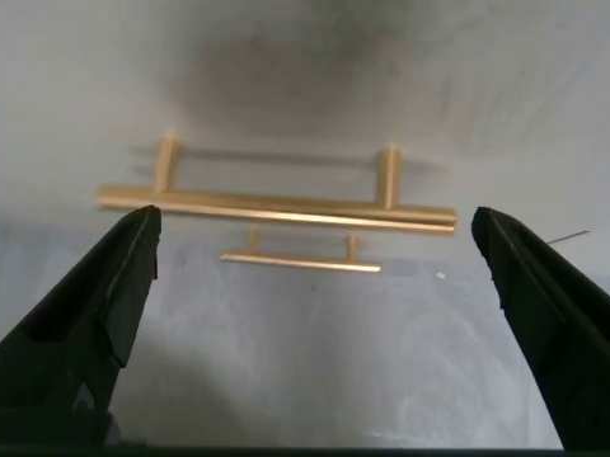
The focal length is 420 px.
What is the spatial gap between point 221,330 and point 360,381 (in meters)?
0.191

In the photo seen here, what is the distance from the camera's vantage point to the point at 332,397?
531mm

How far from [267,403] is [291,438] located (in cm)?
5.3

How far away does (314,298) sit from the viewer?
1.814 ft

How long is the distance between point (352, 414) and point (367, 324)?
0.372 feet

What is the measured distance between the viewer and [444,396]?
526 millimetres

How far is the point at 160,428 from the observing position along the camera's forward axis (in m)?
0.537

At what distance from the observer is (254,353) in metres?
0.543

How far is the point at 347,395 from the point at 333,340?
0.228 feet

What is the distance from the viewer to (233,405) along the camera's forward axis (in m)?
0.535

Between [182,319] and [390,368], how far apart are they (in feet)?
0.919

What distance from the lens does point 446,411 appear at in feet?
1.716

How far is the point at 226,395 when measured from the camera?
0.537 metres

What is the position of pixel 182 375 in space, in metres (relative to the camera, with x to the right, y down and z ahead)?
(-0.162, 0.194, 0.543)

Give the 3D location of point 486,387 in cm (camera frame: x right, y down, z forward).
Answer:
(22.5, 19.9, 52.7)

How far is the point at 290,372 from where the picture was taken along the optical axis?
53.8 centimetres

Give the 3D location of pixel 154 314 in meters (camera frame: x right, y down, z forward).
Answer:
(-0.205, 0.117, 0.558)

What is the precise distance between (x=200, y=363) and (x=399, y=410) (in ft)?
0.859
